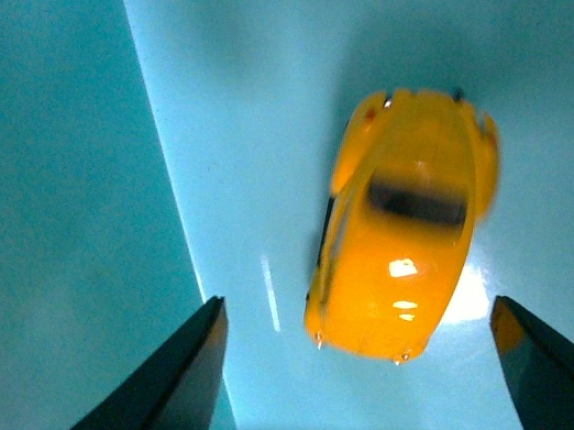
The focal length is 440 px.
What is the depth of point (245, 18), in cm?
14.5
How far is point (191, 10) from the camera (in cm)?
14.6
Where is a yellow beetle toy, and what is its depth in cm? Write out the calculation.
Pixel: (403, 225)
Opposite edges: (328, 209), (471, 240)
Apparent size = sqrt((471 - 328)^2 + (240 - 209)^2) = 146 px
Real size: about 4.0 cm
Depth = focal length * real size / apparent size = 440 * 4.0 / 146 = 12.1 cm
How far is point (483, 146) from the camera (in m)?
0.120
